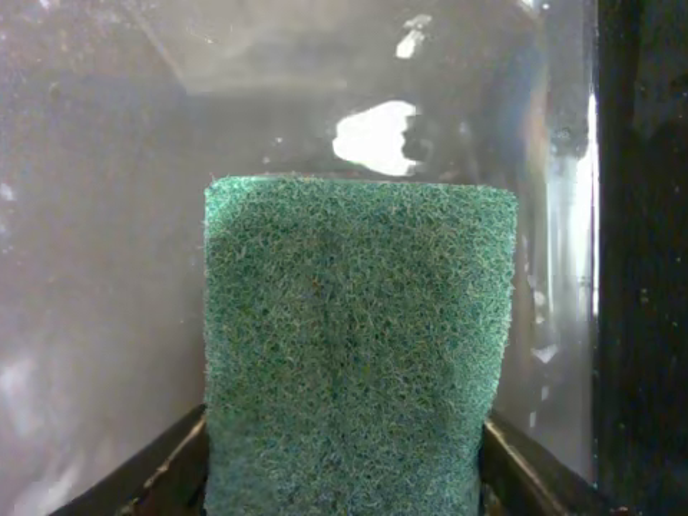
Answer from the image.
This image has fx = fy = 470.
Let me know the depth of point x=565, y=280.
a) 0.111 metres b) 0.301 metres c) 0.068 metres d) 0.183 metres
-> a
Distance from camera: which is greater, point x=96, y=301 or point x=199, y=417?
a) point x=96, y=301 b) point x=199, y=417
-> a
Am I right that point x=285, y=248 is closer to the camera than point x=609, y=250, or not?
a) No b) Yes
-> b
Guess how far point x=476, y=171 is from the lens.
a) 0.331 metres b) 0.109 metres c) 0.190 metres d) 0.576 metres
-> b
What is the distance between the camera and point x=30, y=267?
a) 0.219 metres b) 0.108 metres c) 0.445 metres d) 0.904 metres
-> b
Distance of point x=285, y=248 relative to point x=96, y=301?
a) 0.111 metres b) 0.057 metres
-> b
